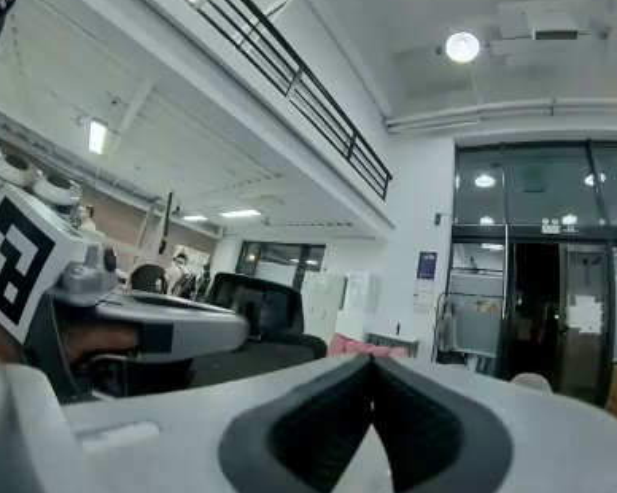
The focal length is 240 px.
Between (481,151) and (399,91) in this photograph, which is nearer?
(481,151)

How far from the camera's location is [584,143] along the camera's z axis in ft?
7.599

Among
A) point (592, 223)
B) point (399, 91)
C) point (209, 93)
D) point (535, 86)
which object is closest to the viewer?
point (209, 93)

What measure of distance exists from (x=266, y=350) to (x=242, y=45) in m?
2.989

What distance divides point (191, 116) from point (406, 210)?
11.837ft

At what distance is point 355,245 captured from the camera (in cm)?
459.5

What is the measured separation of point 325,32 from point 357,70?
88.9 centimetres

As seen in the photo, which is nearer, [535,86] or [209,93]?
[209,93]

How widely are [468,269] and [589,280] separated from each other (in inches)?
78.31

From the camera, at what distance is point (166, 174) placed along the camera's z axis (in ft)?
14.050

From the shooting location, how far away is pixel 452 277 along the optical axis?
138.55 inches

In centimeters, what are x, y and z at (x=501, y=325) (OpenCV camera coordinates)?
(282.9, 125.1, 277.6)

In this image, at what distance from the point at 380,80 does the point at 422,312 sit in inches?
178.32

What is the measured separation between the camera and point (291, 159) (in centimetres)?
244.2

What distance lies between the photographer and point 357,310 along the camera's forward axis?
3.801m

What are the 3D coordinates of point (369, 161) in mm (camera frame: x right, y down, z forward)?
(1015, -1479, 3898)

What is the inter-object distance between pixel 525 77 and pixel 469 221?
10.504 feet

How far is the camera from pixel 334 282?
4186mm

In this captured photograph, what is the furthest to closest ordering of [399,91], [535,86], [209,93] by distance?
[399,91], [535,86], [209,93]

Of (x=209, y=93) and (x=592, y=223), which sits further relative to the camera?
(x=592, y=223)

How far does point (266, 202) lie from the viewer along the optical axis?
4.672 metres

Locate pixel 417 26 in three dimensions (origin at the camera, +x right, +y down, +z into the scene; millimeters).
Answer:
(1684, -3937, 3003)

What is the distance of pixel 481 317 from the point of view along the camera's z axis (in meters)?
3.019
